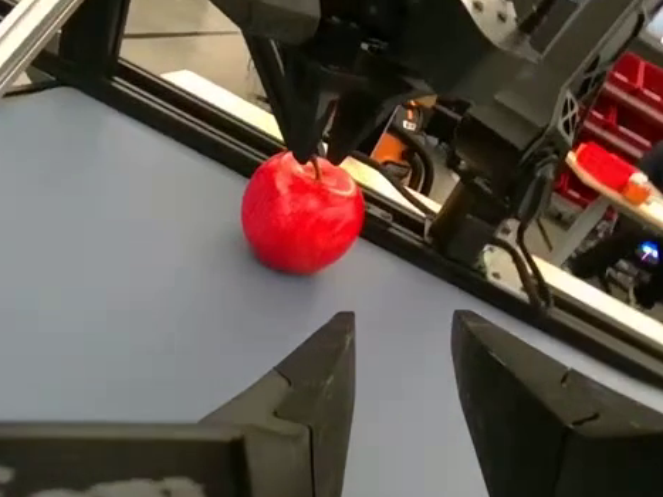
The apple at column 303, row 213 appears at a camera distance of 28.2 cm.
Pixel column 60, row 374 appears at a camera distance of 19.3 cm.
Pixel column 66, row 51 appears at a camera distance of 39.1 cm.
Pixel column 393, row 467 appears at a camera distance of 22.2 cm.
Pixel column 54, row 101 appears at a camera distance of 37.0 cm.
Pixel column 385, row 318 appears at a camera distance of 32.1 cm.
